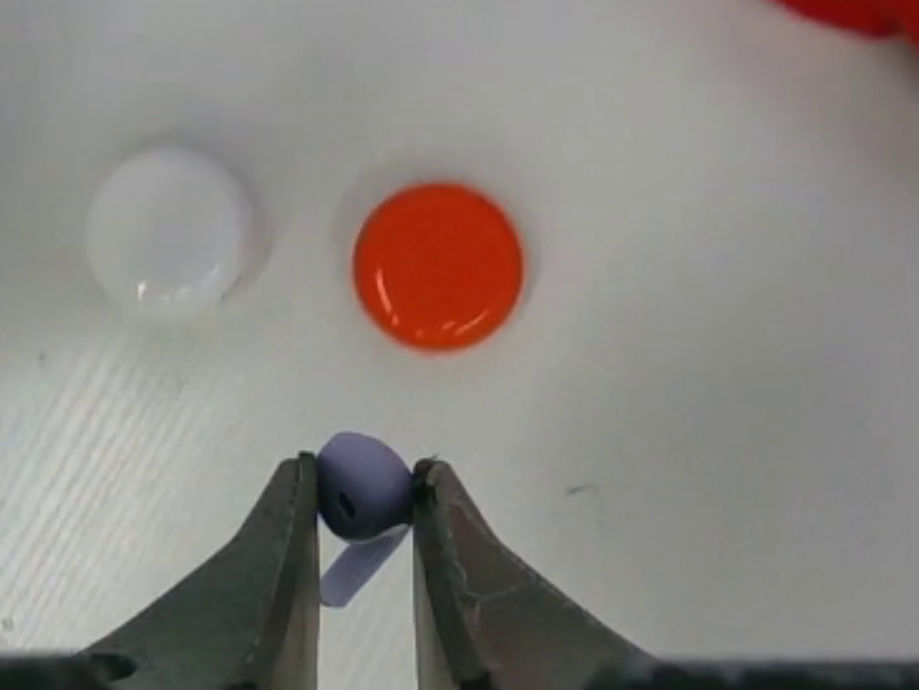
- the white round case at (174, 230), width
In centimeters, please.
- about 5.0 centimeters
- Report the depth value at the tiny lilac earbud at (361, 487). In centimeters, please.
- about 13.7 centimeters
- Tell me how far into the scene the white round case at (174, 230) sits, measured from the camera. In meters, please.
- about 0.276 meters
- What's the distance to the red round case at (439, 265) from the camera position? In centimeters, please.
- about 27.5 centimeters
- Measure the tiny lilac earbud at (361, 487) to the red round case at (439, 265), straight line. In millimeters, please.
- about 146 millimeters
